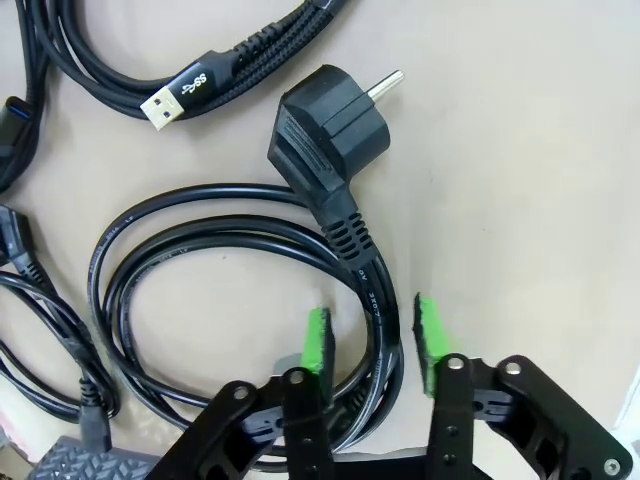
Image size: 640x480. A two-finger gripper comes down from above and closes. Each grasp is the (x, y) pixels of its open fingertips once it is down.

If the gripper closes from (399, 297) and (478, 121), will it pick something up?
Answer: No

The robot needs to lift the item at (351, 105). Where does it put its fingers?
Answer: [[309, 259], [394, 77]]

